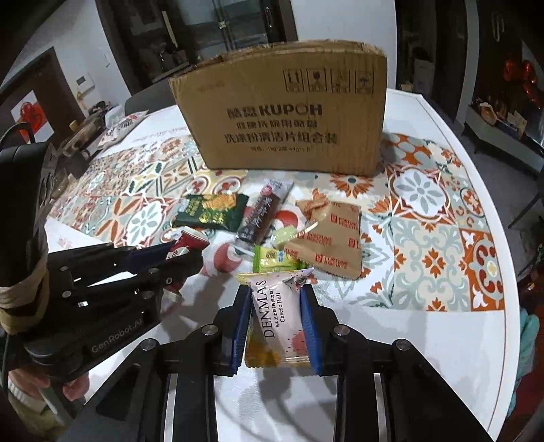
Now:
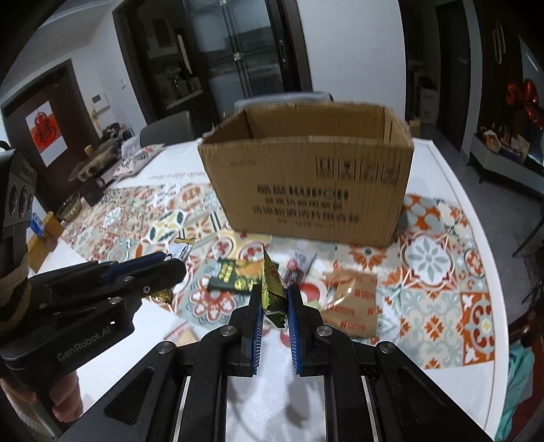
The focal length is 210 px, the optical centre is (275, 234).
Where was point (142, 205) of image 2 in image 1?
[124, 165]
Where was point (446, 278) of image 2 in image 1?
[442, 211]
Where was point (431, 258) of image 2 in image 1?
[423, 191]
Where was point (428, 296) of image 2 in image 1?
[423, 227]
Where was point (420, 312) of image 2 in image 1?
[416, 244]
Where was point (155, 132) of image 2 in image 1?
[139, 101]
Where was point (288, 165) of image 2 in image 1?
[256, 83]
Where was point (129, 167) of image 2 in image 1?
[113, 135]
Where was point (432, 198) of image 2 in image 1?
[421, 139]
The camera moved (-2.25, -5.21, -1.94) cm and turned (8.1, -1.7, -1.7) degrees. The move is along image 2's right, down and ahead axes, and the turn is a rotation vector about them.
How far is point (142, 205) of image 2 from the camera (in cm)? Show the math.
Same point in image 1: (124, 165)
Lens distortion: too large to triangulate
Estimated depth: about 46.2 cm
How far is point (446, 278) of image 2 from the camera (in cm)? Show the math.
Same point in image 1: (442, 211)
Lens distortion: too large to triangulate
Estimated depth: about 20.2 cm
